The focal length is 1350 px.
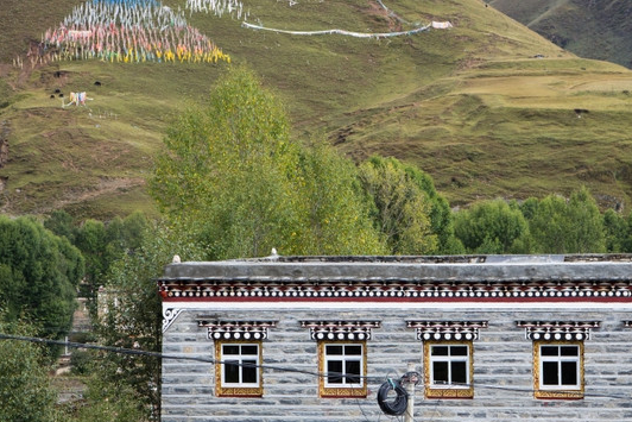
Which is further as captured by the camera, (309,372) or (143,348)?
(143,348)

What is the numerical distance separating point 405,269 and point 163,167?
3826cm

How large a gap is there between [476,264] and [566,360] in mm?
3057

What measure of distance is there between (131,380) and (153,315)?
82.6 inches

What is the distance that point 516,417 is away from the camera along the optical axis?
3116cm

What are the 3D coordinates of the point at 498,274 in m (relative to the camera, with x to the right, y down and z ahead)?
(4.23, 1.46, 31.11)

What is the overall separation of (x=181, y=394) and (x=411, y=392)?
11.7 metres

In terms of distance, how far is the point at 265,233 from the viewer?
2276 inches

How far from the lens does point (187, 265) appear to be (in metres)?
32.5

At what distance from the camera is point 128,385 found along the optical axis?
4098 centimetres

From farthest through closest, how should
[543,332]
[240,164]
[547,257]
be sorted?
[240,164] → [547,257] → [543,332]

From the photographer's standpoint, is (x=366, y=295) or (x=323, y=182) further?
(x=323, y=182)

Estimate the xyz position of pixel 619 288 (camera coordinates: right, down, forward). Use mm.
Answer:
(6955, 1769, 30591)

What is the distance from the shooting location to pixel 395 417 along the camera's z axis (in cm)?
3168

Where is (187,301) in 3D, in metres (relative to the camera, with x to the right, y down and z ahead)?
(-3.12, 2.19, 32.84)

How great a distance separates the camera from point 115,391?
40.6 m

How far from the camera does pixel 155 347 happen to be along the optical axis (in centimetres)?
4002

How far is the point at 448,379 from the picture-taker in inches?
1248

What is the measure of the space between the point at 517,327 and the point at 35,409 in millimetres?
13257

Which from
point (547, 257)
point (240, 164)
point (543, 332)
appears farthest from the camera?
point (240, 164)

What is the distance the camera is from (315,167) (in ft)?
226

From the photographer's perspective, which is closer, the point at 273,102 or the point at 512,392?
the point at 512,392

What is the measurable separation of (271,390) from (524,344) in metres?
6.16
